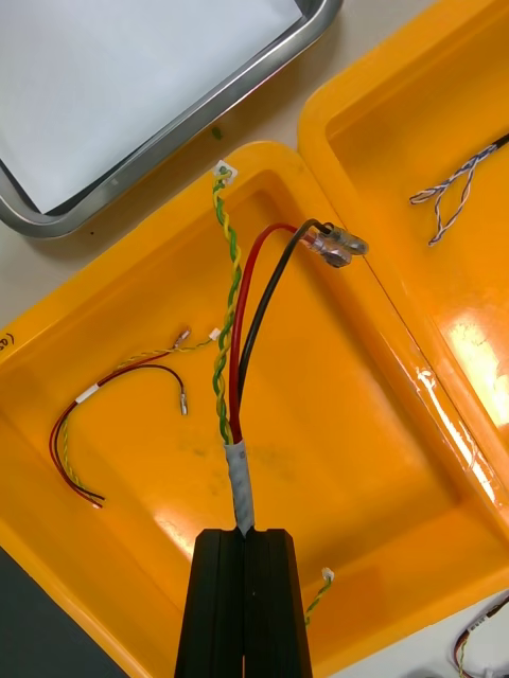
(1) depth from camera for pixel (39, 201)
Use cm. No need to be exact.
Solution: Roughly 28 centimeters.
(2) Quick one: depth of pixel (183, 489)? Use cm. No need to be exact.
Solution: Roughly 35 centimeters.
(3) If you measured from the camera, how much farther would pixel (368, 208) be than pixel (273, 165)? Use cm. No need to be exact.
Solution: Roughly 7 centimeters.
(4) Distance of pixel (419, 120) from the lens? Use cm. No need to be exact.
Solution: Roughly 27 centimeters.
